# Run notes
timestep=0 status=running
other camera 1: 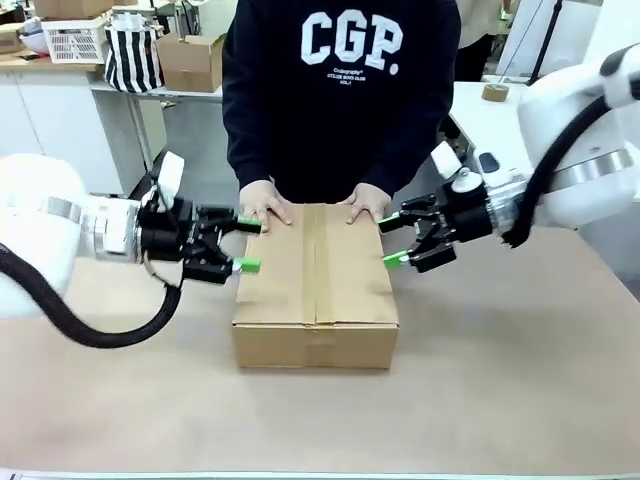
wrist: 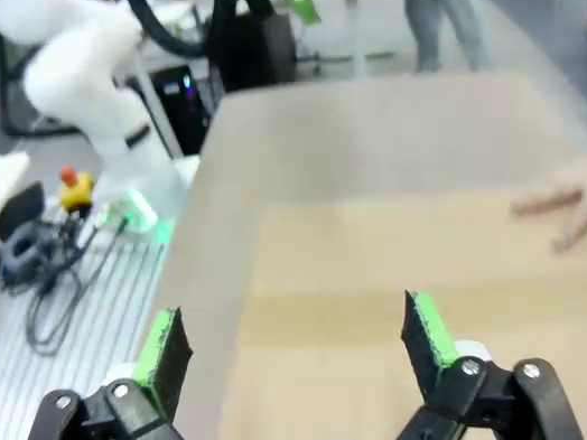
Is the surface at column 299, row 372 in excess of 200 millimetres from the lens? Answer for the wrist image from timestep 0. yes
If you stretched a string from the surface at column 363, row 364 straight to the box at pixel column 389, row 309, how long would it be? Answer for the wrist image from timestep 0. about 48 millimetres
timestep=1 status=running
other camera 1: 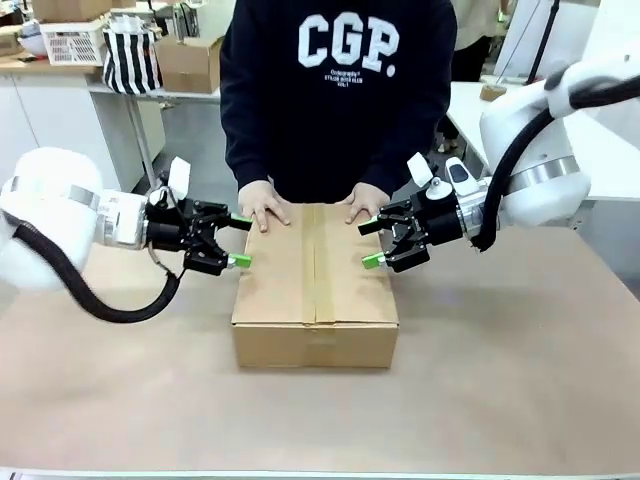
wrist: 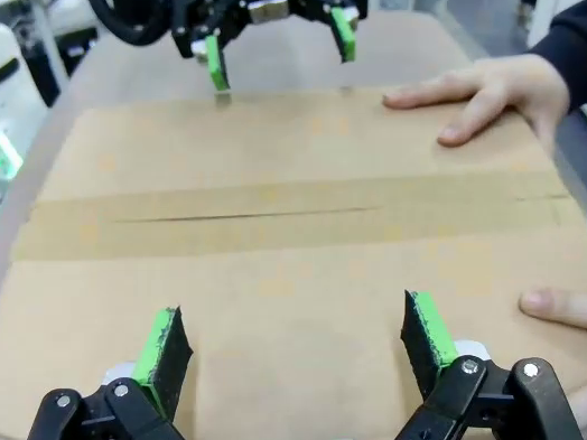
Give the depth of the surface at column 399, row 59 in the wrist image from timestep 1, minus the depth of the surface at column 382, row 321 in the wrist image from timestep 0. 249 millimetres
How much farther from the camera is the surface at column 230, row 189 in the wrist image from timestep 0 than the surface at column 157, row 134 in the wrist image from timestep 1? 295 millimetres
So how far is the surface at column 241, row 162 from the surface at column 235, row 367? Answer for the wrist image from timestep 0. about 376 millimetres
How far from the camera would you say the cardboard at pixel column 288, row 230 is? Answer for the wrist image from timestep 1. about 210 millimetres
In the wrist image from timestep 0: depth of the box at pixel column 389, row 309 about 292 millimetres
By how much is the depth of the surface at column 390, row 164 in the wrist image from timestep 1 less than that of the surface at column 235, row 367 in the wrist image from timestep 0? 37 millimetres
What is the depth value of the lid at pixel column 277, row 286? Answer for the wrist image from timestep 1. about 179 millimetres
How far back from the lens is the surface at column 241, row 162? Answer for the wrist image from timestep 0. about 601 millimetres
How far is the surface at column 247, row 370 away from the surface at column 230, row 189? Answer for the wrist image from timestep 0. about 327 millimetres
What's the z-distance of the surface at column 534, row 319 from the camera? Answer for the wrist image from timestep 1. about 165 millimetres
